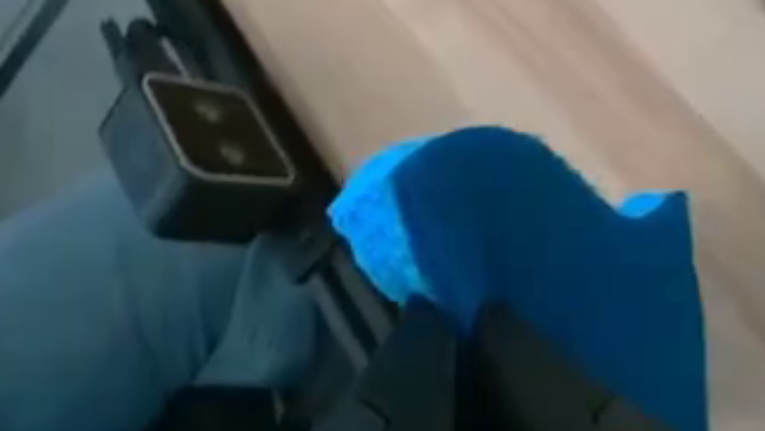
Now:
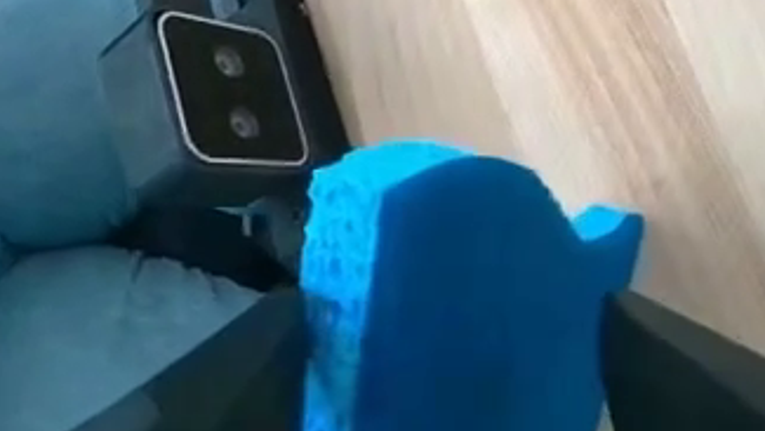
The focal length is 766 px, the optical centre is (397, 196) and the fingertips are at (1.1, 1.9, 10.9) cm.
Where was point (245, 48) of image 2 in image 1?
[223, 102]
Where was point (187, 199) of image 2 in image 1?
[195, 227]
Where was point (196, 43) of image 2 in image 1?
[179, 98]
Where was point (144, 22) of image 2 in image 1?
[131, 88]
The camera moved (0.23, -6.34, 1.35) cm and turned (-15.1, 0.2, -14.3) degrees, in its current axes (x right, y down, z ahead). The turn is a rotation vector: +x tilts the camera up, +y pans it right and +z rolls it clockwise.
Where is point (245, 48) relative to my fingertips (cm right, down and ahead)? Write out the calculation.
Same point in image 1: (223, 102)
Lens distortion: small
Corrected for the turn = (223, 102) rotated by (15.1, -0.2, 14.3) degrees = (264, -158)
Shift in y = -158 - 48 = -206 px
Pixels from centre = -158 - 196 = -354 px
Depth = (focal length · move down - pixels from centre · move ahead) / shift = (766 · (-6.34) - (-354) · 1.35) / (-206) = (-4856.44 - (-477.9)) / (-206) = -4378.54 / (-206) = 21.3 cm
Right of the camera = (x - centre x) · depth / focal length = (245 - 397) · 21.3 / 766 = -4.2 cm
Down from the camera = (y - centre y) · depth / focal length = (48 - 196) · 21.3 / 766 = -4.1 cm
From the fingertips = (right, down, depth) - fingertips = (-4.2, -4.1, 21.3) - (1.1, 1.9, 10.9) = (-5.3, -6.0, 10.4) cm
Would closing now pinch that exact spot? no
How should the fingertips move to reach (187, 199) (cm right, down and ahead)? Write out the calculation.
Same point in image 1: (195, 227)
Lens distortion: small
Corrected for the turn = (195, 227) rotated by (15.1, -0.2, 14.3) degrees = (210, -30)
Shift in y = -30 - 199 = -229 px
Pixels from centre = -30 - 196 = -226 px
Depth = (focal length · move down - pixels from centre · move ahead) / shift = (766 · (-6.34) - (-226) · 1.35) / (-229) = (-4856.44 - (-305.1)) / (-229) = -4551.34 / (-229) = 19.9 cm
Right of the camera = (x - centre x) · depth / focal length = (187 - 397) · 19.9 / 766 = -5.5 cm
Down from the camera = (y - centre y) · depth / focal length = (199 - 196) · 19.9 / 766 = 0.1 cm
From the fingertips = (right, down, depth) - fingertips = (-5.5, 0.1, 19.9) - (1.1, 1.9, 10.9) = (-6.6, -1.8, 9.0) cm
Would closing now pinch that exact spot? no
